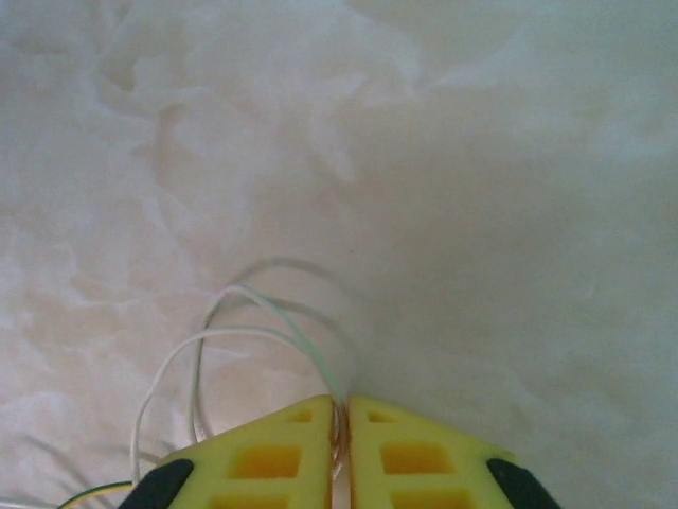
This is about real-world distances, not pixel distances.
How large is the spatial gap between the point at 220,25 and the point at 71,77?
0.168 feet

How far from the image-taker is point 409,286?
0.093 m

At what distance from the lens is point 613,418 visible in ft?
0.266

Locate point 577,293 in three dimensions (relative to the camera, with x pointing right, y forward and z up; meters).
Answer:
(0.048, 0.083, -0.007)

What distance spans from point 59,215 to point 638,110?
5.85 inches

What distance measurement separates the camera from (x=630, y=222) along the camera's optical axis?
0.081 m

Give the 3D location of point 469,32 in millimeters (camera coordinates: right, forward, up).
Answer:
(28, 90, 49)

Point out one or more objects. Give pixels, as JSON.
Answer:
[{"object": "white wire", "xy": [275, 335]}]

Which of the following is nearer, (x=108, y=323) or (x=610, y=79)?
(x=610, y=79)

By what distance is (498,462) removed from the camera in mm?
63

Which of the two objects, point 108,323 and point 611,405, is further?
point 108,323

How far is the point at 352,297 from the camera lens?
0.097 meters

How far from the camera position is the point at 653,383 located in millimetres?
79

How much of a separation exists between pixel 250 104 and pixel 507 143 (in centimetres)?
6.2

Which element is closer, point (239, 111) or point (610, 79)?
point (610, 79)

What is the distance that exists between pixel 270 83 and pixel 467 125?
0.049 m

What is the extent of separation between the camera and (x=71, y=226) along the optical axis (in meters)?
0.121

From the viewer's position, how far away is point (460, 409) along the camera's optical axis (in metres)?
0.089
